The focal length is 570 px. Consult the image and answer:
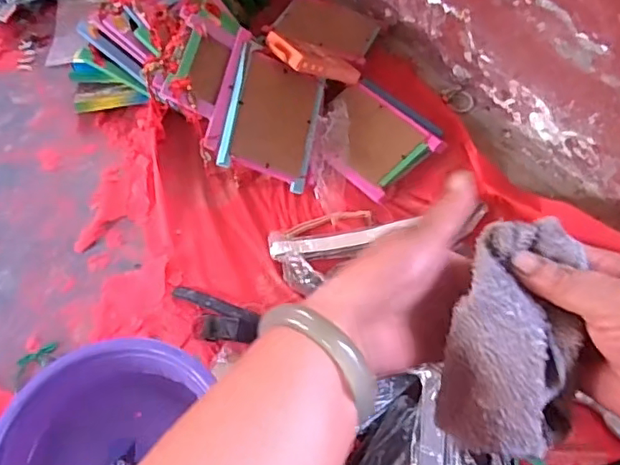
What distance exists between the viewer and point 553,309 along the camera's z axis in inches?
11.82

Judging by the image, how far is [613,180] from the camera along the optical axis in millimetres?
936

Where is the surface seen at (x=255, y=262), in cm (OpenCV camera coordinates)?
(-8.7, 4.8, 92.0)

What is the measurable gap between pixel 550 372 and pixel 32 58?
125.0 centimetres

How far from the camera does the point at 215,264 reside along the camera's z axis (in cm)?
92.5

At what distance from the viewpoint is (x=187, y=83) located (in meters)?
0.921

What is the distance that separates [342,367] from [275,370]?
3.3cm

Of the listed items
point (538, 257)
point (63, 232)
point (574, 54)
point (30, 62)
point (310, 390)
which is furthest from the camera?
point (30, 62)

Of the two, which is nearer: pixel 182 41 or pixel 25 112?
pixel 182 41

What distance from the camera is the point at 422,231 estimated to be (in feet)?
1.069

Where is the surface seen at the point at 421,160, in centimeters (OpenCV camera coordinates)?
(19.8, -12.8, 102.1)

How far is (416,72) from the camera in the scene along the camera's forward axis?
3.813 feet

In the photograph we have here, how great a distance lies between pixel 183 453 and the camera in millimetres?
261

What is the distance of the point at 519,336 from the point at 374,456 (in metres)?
0.481

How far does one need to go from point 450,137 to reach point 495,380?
80.8cm

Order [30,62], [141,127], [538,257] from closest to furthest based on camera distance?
1. [538,257]
2. [141,127]
3. [30,62]

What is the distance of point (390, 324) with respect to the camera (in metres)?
0.311

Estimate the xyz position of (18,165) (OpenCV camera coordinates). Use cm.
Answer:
(-52.4, -12.0, 103.9)

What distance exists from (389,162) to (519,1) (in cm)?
31.9

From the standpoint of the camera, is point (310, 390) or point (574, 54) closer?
point (310, 390)

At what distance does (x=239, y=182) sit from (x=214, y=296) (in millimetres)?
220

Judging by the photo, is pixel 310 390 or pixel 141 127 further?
pixel 141 127

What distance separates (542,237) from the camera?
304 millimetres
